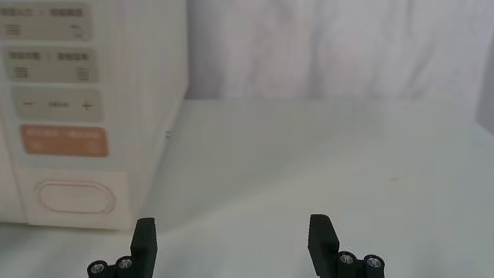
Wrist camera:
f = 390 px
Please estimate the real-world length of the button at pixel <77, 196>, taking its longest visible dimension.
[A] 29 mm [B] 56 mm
B
